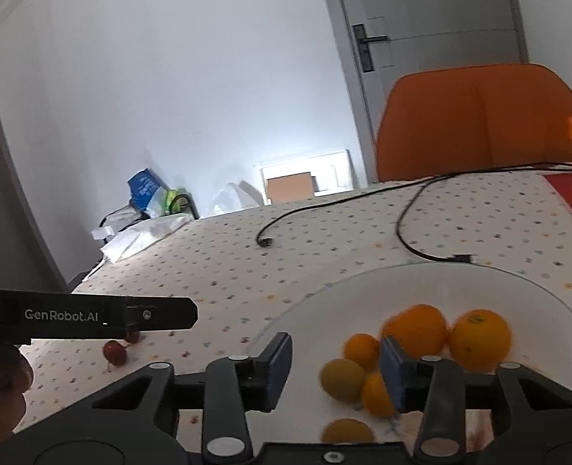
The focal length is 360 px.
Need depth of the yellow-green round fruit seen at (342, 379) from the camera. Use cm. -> 19.7 cm.
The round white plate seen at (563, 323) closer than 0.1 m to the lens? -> No.
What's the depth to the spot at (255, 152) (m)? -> 1.867 m.
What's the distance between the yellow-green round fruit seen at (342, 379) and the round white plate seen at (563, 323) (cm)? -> 13.4 cm.
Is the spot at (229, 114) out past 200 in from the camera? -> No.
